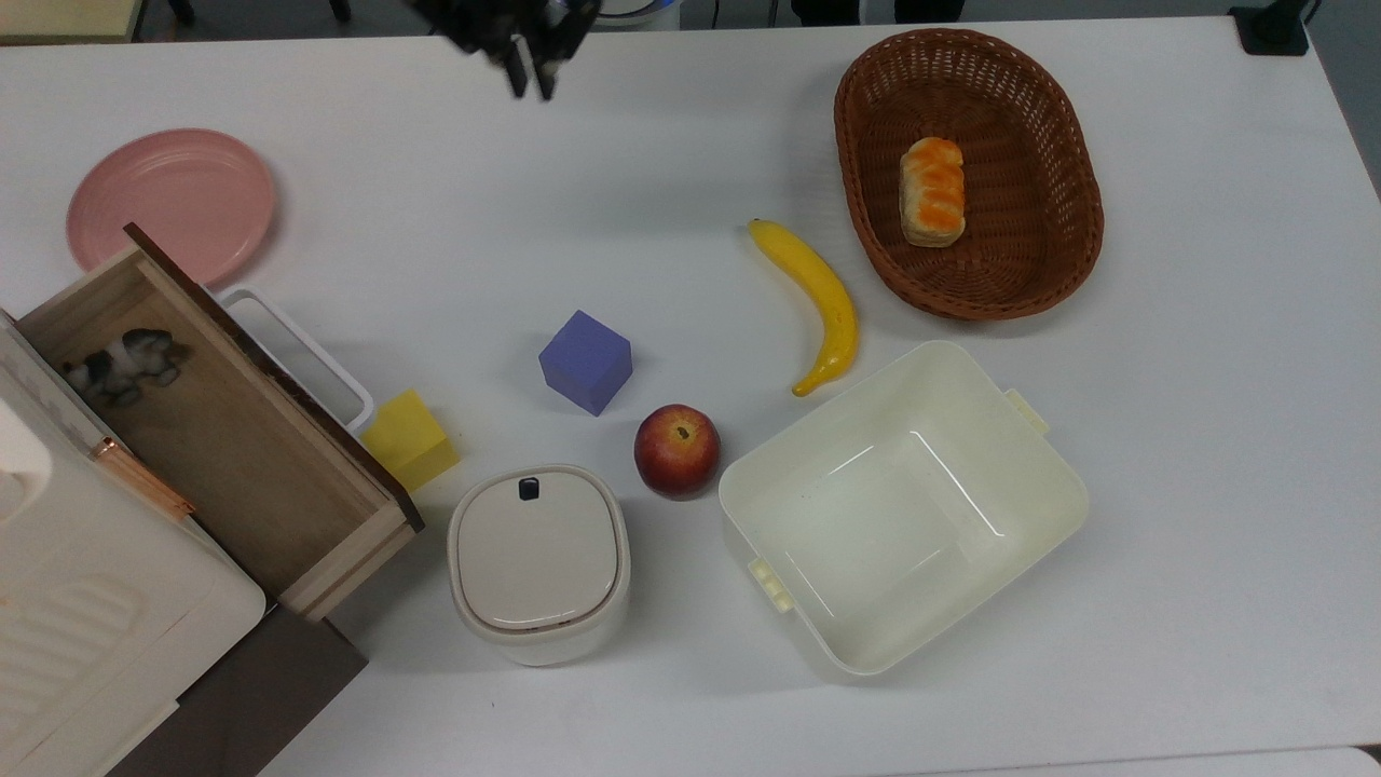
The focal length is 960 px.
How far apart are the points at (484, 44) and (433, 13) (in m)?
0.037
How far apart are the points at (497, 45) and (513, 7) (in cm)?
4.8
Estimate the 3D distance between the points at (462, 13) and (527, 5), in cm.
7.0
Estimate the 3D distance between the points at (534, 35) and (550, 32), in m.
0.026
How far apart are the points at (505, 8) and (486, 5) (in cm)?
1.3
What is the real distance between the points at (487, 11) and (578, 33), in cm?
5.8
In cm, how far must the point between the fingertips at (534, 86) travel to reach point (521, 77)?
1.1
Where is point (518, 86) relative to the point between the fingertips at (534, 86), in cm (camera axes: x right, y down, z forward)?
-1.0, 0.3, -1.1
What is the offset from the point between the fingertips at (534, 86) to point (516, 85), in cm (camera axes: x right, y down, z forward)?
-1.1, 0.4, -1.4
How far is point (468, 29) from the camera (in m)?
0.639
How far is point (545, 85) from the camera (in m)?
0.667
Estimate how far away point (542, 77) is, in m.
0.658
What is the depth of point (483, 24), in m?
0.613
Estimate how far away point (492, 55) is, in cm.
64.3
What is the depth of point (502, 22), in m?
0.642
